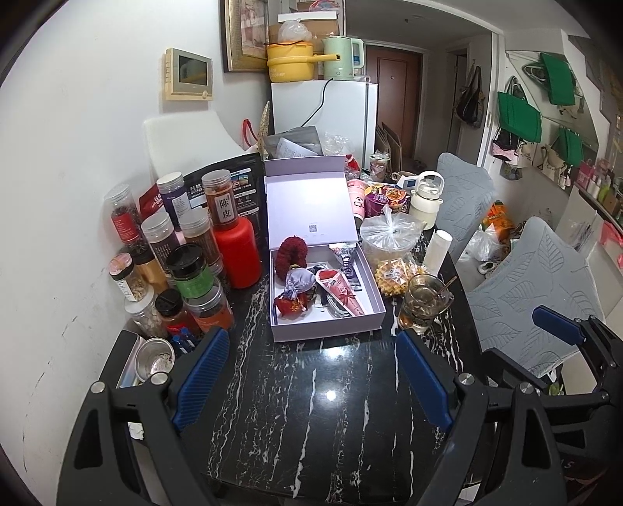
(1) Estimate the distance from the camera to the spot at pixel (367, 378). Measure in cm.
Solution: Approx. 39.2cm
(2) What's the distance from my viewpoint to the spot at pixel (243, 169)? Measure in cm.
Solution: Approx. 51.9cm
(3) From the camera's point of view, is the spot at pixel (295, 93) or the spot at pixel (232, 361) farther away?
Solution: The spot at pixel (295, 93)
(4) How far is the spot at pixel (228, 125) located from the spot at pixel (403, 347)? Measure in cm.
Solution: Approx. 92.2cm
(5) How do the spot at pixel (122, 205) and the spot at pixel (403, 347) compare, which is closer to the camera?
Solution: The spot at pixel (403, 347)
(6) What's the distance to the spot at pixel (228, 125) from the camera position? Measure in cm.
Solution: Approx. 75.1cm
